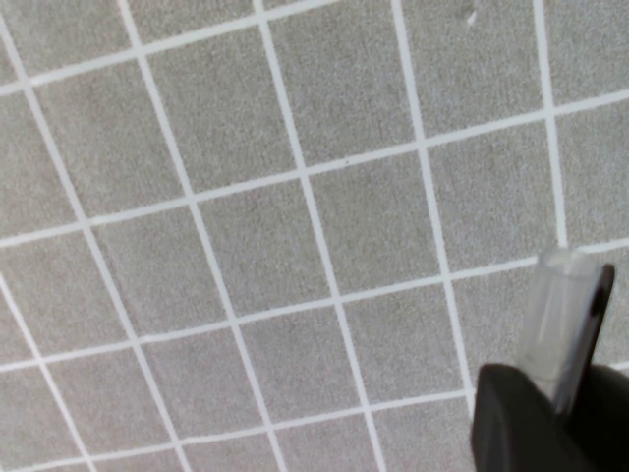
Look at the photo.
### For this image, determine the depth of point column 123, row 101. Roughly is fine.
18 centimeters

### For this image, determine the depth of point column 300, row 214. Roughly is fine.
19 centimeters

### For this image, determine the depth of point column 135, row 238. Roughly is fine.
20 centimeters

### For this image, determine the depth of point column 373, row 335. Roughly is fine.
21 centimeters

